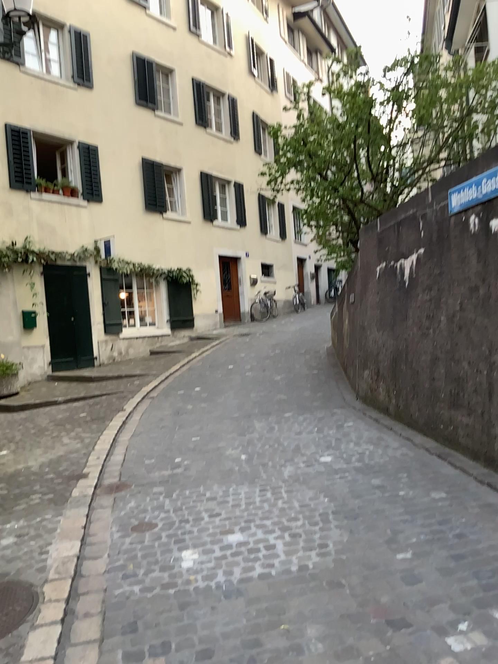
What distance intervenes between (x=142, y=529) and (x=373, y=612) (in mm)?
1681

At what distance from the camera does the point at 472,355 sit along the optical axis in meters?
4.32

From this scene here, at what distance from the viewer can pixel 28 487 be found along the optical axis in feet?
14.6

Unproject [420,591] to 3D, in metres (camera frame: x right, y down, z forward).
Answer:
(0.78, 1.20, 2.54)

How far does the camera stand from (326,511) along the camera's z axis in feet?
11.7

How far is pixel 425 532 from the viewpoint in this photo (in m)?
3.15

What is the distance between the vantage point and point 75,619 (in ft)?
8.50

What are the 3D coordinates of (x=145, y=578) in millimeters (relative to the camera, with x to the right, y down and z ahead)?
(-553, 1312, 2922)

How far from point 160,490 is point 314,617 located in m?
2.07

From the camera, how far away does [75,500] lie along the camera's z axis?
4148 millimetres

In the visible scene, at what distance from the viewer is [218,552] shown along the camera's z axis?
10.3 feet

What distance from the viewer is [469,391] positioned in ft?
14.2

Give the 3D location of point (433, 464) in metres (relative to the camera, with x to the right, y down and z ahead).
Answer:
(1.41, 1.03, 4.25)

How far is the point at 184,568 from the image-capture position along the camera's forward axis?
2988 millimetres
